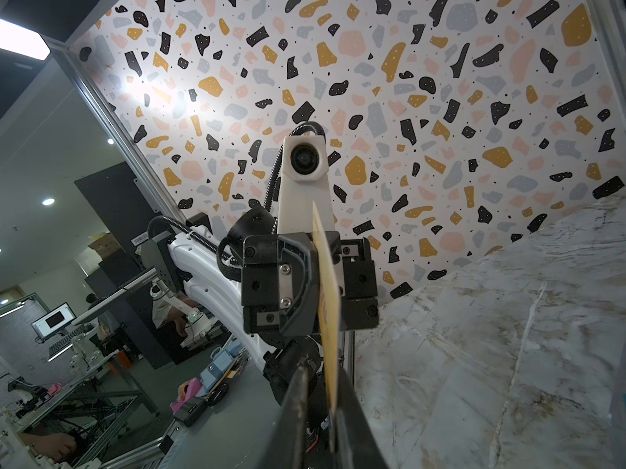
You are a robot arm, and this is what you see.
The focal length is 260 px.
- Give me the range from the camera to the spot at pixel (560,185). (in centimeters)
- ~58 centimetres.
- I need to know which of the spot at pixel (337,392) and the spot at pixel (439,41) is farther from the camera.
- The spot at pixel (439,41).
- What is the direct line distance between the spot at pixel (612,71) and the spot at pixel (599,255)? (in centimeters)
- ~37 centimetres.
